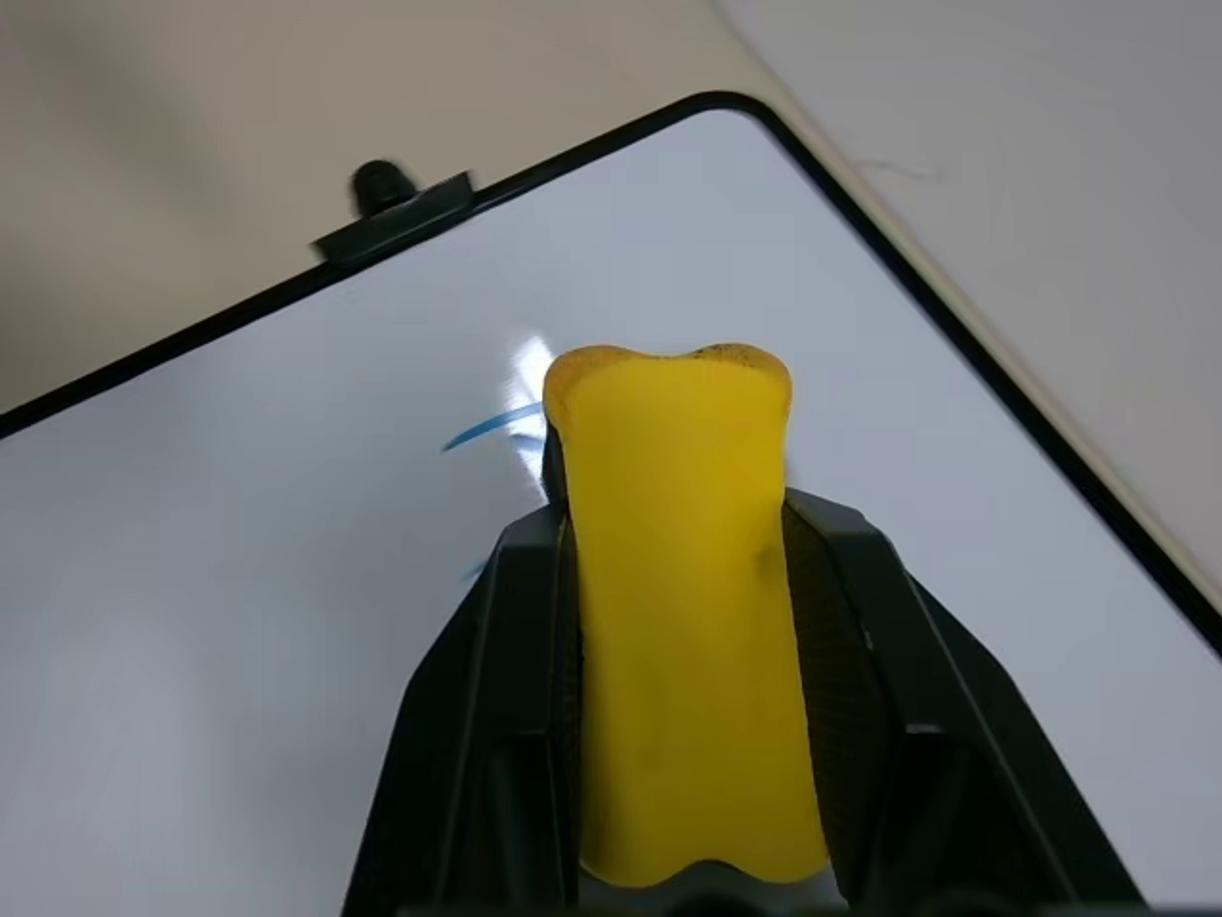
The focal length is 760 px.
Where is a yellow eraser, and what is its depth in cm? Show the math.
Position in the image: (697, 774)
Endpoints: (664, 357), (703, 858)
Size in the image = sqrt((703 - 664)^2 + (858 - 357)^2) = 503 px
Physical size ≈ 6.0 cm
Distance = focal length * physical size / size in the image = 760 * 6.0 / 503 = 9.1 cm
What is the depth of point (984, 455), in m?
0.120
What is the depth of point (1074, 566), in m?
0.113
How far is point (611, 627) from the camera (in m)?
0.087
